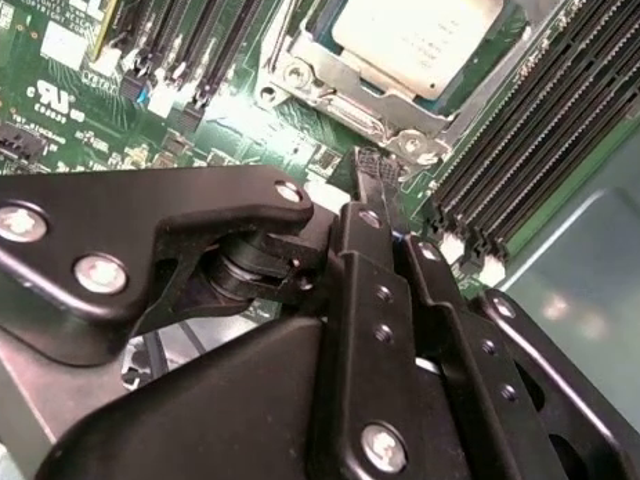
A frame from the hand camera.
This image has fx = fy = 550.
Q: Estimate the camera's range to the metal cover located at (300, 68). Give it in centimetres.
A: 17.9
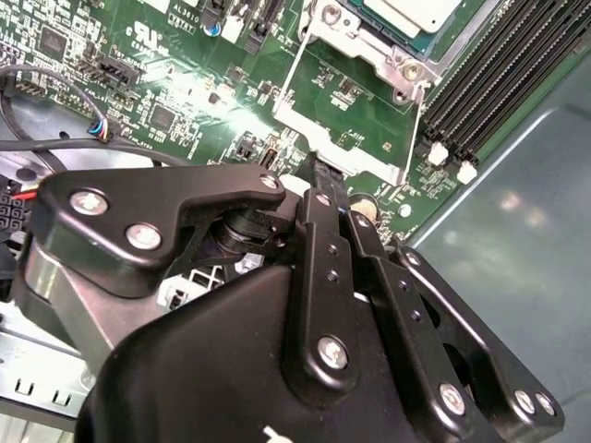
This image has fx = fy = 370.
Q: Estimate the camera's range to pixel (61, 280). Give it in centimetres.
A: 6.9
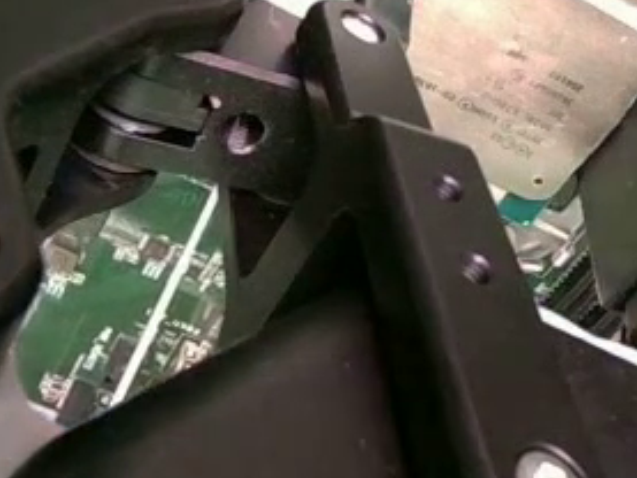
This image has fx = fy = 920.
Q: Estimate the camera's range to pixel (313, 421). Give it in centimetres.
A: 7.0
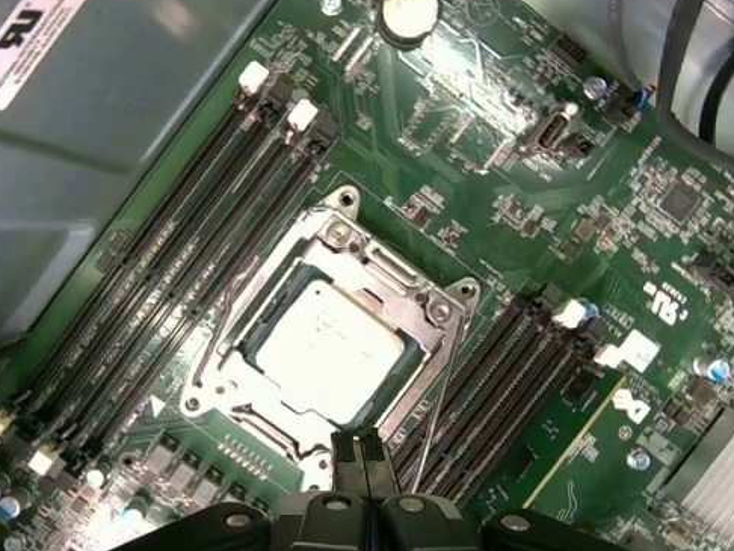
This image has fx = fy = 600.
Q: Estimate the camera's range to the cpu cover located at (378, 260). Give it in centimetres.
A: 21.3
